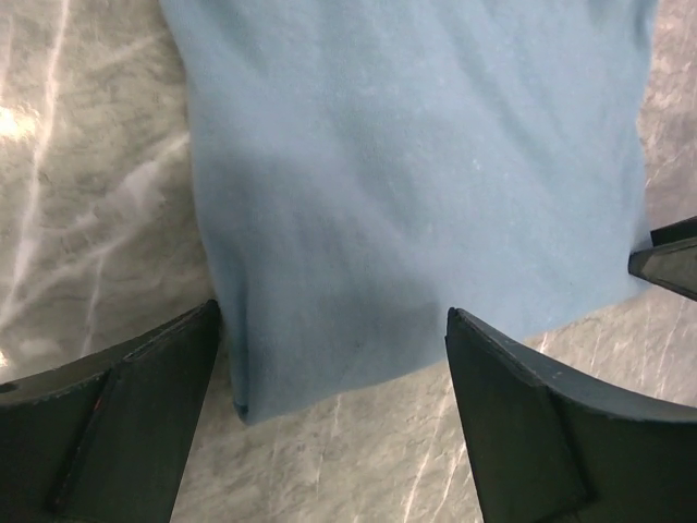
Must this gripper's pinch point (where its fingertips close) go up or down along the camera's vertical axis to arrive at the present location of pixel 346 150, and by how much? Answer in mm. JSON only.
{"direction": "up", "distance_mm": 60}

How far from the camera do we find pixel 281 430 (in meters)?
0.177

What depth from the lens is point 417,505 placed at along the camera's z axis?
0.234 meters

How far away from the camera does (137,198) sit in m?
0.134

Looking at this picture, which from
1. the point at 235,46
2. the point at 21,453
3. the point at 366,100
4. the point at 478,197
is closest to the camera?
the point at 21,453

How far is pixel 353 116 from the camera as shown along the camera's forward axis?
16.0cm

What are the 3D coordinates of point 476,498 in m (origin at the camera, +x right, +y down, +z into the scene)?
(0.081, 0.147, 0.265)

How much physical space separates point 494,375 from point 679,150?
37.7 centimetres

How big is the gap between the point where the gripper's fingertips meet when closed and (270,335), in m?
0.022

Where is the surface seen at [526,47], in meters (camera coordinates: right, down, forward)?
(0.087, -0.105, 0.204)

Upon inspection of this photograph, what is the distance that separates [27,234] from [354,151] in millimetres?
108

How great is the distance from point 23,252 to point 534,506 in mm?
142

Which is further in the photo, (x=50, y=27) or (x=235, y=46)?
(x=235, y=46)

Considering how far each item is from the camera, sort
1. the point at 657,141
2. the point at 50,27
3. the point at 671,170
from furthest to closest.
the point at 671,170 > the point at 657,141 > the point at 50,27

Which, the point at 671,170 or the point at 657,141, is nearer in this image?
the point at 657,141

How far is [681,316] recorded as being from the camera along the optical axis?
41.8 centimetres

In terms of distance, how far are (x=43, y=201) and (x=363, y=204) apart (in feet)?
0.336

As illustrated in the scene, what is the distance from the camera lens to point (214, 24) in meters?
0.138

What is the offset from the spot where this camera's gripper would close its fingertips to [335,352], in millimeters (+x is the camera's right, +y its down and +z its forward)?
(2, 16, 15)

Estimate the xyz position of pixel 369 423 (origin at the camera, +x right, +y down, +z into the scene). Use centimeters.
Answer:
(1.1, 7.6, 20.5)

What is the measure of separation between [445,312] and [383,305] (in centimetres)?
3.4

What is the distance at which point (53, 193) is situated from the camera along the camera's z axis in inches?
4.79

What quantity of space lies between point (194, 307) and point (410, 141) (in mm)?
105

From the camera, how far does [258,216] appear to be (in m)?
0.146

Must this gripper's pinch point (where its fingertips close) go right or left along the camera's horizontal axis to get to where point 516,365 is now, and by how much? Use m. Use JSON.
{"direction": "right", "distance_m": 0.043}

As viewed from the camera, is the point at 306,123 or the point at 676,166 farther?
the point at 676,166

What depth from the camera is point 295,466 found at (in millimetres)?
184
